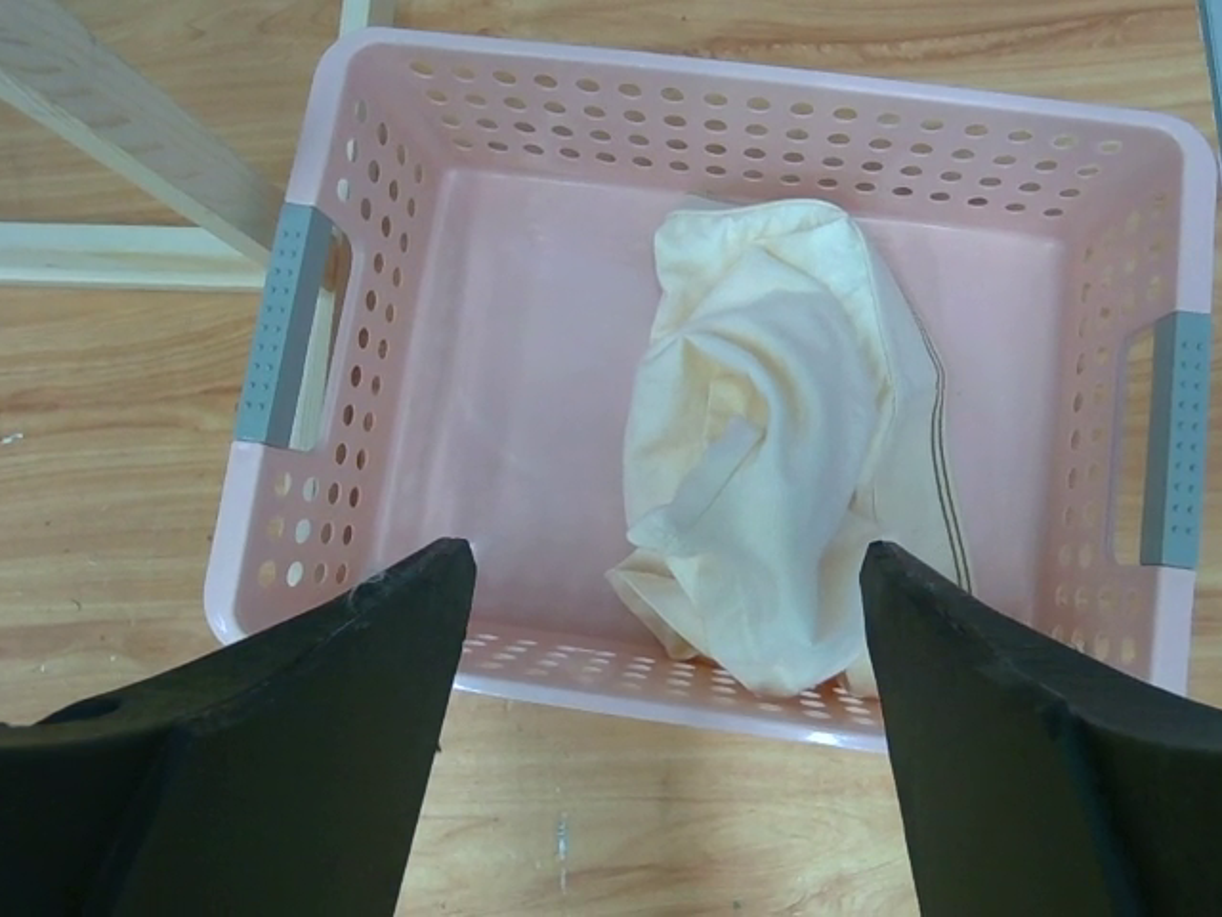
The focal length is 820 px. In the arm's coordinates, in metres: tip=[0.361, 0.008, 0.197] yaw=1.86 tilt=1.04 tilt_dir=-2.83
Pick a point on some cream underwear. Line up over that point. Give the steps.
Cream underwear: at (776, 440)
Where the gripper would land: (692, 575)
Gap right in the picture ≈ 0.026 m
Gap up in the picture ≈ 0.041 m
Picture right, in the arm's axes = (cos(yaw), sin(yaw)) = (cos(1.86), sin(1.86)) = (-0.285, 0.958)
Picture up, in the arm's axes = (-sin(yaw), cos(yaw)) = (-0.958, -0.285)
Move = gap right · picture right + gap up · picture up = 0.026 · (-0.285, 0.958) + 0.041 · (-0.958, -0.285) = (-0.047, 0.013) m
Goal = tip + move = (0.361, 0.008) + (-0.047, 0.013) = (0.314, 0.021) m
Length of the move = √((-0.047)² + 0.013²) = 0.049 m
Lined up already (within 0.02 m)? 0.049 ≥ 0.02, so no
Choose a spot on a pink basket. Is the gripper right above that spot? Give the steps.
Pink basket: at (737, 144)
Where the gripper would land: (692, 575)
Gap right in the picture ≈ 0.016 m
Gap up in the picture ≈ 0.160 m
Picture right, in the arm's axes = (cos(yaw), sin(yaw)) = (cos(1.86), sin(1.86)) = (-0.285, 0.958)
Picture up, in the arm's axes = (-sin(yaw), cos(yaw)) = (-0.958, -0.285)
Move = gap right · picture right + gap up · picture up = 0.016 · (-0.285, 0.958) + 0.160 · (-0.958, -0.285) = (-0.158, -0.030) m
Goal = tip + move = (0.361, 0.008) + (-0.158, -0.030) = (0.203, -0.022) m
Length of the move = √((-0.158)² + (-0.030)²) = 0.161 m
Lined up (within 0.02 m)? 0.161 ≥ 0.02, so no
